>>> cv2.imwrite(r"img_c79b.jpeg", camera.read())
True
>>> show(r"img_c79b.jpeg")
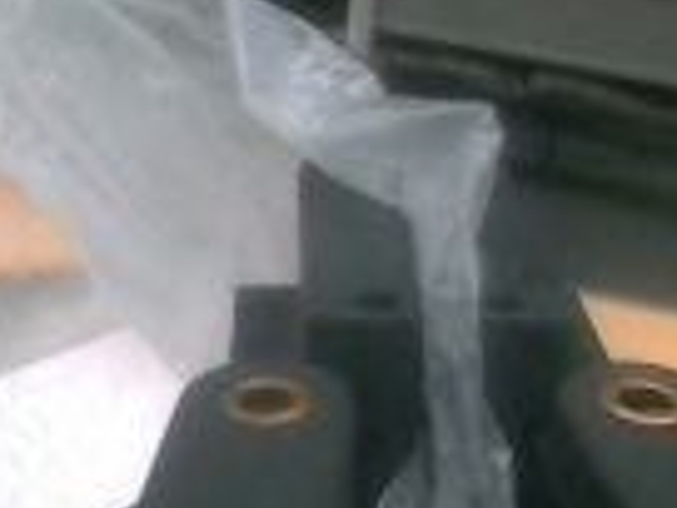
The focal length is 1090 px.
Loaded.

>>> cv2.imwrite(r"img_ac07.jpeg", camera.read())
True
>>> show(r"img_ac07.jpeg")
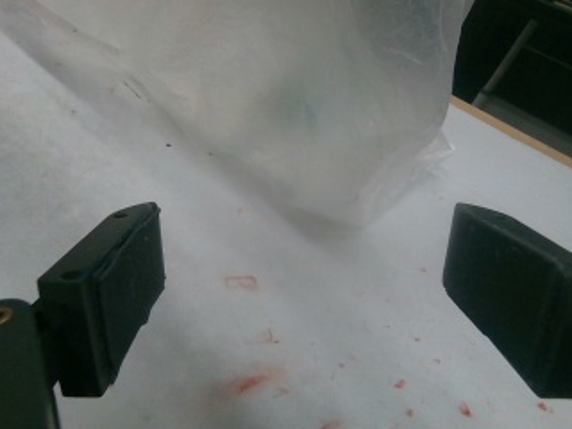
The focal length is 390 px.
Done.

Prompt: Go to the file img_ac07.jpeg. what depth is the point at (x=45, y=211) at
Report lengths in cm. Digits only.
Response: 16.4

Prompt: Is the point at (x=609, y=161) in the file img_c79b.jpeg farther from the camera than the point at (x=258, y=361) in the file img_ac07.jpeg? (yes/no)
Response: Yes.

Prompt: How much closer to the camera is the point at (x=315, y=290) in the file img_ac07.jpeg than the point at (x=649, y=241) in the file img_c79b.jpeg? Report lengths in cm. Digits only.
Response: 144.9

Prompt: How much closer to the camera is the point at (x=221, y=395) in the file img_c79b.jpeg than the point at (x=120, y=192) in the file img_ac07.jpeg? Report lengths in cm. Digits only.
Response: 11.2

